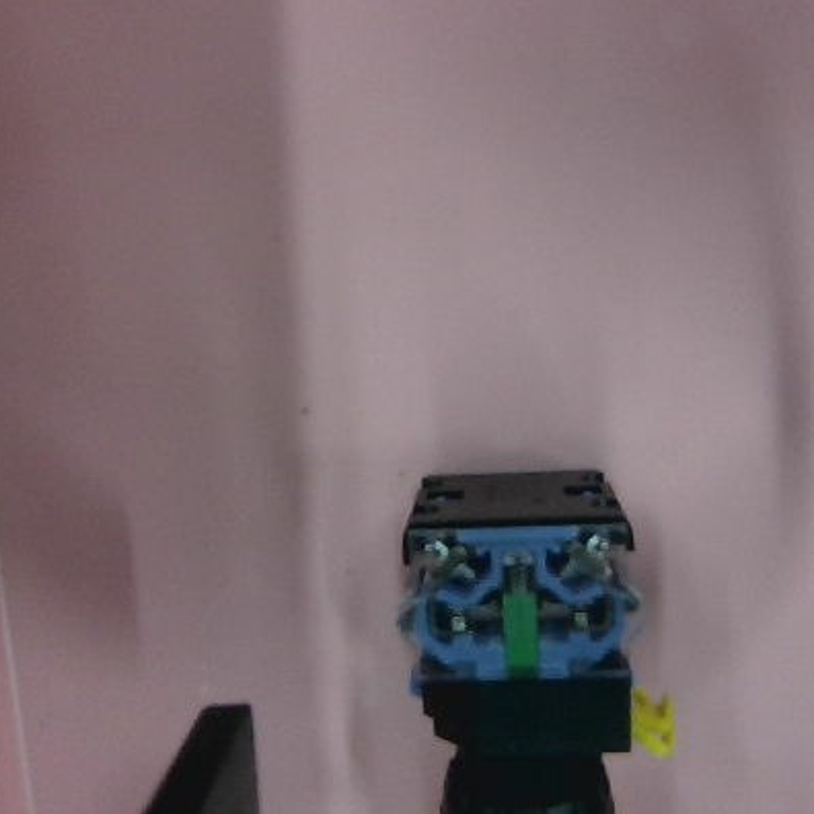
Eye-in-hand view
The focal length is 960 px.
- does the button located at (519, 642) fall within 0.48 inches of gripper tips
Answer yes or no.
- no
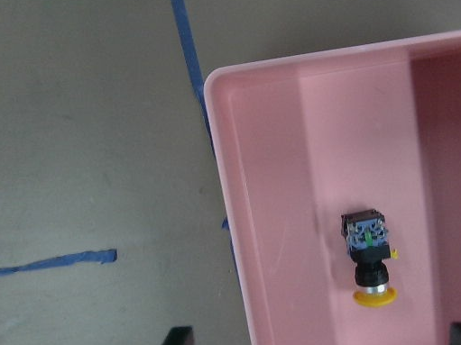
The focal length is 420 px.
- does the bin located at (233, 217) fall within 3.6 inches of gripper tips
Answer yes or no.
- no
